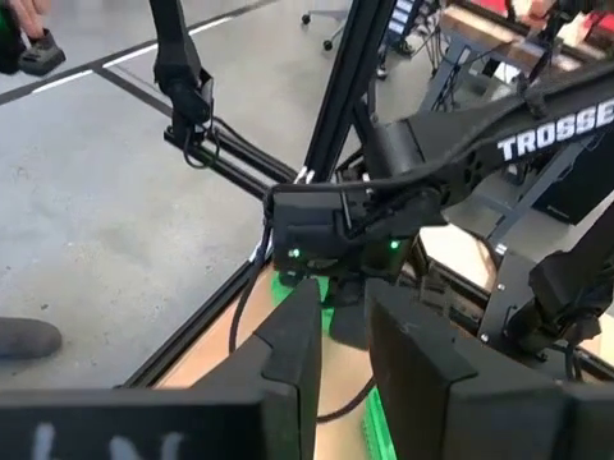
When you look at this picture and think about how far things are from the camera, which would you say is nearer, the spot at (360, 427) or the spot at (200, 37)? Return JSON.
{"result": "spot at (360, 427)"}
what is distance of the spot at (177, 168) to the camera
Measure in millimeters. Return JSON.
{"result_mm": 1704}
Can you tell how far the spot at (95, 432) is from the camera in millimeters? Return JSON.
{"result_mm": 34}
